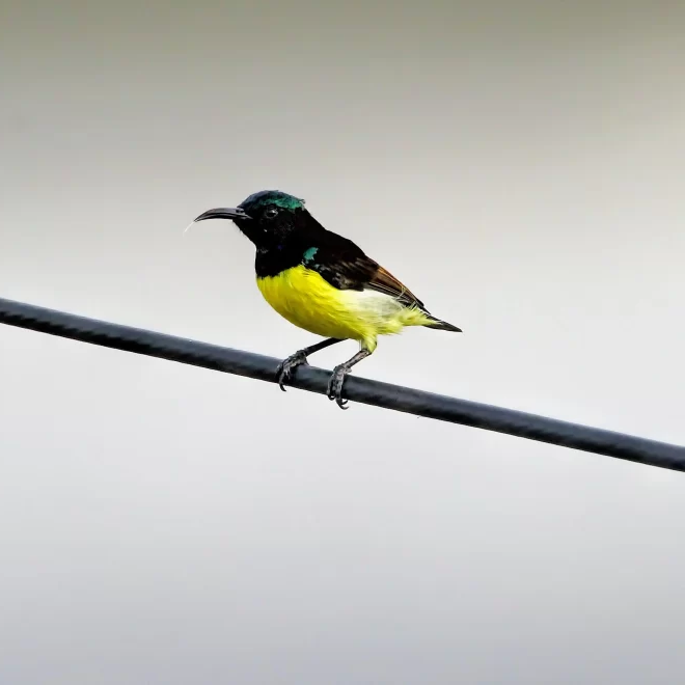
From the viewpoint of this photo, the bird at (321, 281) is 20 inches away.
